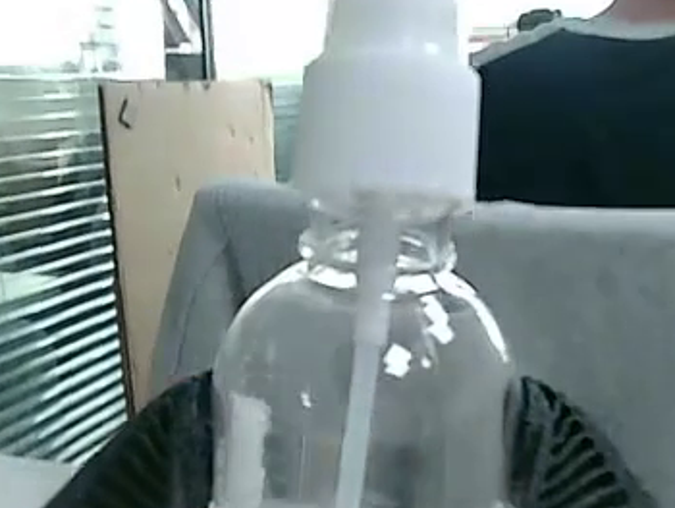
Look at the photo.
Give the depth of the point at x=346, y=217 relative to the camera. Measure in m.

That's 0.118 metres.

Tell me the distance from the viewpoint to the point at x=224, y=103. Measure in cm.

The point at x=224, y=103 sits about 128.3 centimetres away.

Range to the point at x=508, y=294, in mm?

That's 483 millimetres.

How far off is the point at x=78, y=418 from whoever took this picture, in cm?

Approximately 124.8 centimetres.

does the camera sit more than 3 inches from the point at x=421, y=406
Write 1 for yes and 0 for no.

1

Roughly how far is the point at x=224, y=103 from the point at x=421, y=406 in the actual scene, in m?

Approximately 1.201 metres.

